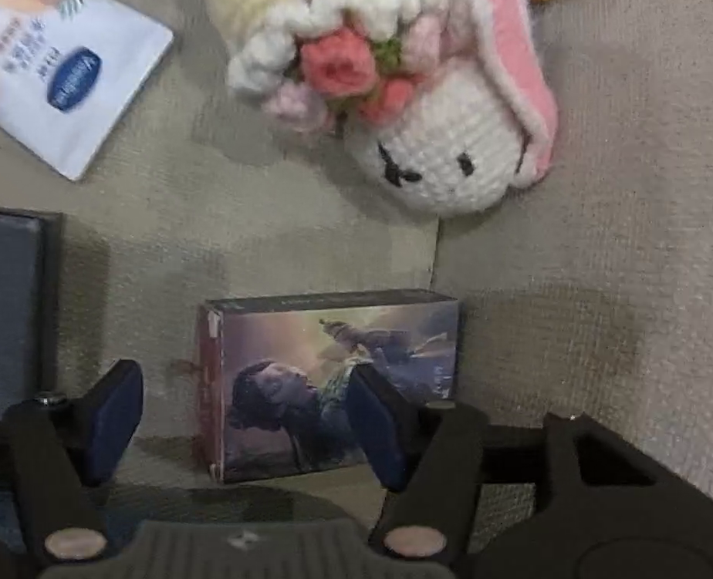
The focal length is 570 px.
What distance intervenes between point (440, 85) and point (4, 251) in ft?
0.430

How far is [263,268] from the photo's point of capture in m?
0.209

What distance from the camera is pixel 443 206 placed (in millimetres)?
187

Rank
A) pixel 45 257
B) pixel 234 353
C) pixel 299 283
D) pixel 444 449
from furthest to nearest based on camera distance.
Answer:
pixel 299 283 > pixel 234 353 > pixel 45 257 > pixel 444 449

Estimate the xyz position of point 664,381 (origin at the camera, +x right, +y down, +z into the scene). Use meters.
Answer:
(0.092, 0.028, 0.151)

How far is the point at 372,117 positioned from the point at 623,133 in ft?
0.278

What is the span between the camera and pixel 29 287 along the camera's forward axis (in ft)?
0.450

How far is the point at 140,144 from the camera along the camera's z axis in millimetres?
183

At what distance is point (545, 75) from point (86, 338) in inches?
7.39

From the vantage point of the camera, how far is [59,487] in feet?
0.201

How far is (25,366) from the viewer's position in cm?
14.0

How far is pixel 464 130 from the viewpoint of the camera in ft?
0.541

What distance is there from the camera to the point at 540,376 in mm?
187

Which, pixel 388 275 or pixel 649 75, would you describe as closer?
pixel 649 75

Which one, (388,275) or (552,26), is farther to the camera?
(388,275)

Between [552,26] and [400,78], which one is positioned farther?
[552,26]

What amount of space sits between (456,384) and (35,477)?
0.571 ft

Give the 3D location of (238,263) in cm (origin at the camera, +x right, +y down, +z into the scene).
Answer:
(-4.2, -0.9, 20.5)

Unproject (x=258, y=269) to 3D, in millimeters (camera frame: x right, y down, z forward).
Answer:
(-35, -7, 208)

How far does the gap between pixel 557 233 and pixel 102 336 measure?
16.0 centimetres

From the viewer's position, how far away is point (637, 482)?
0.075 meters

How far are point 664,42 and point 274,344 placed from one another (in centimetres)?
16.1

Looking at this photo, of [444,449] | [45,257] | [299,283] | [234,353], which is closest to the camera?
[444,449]
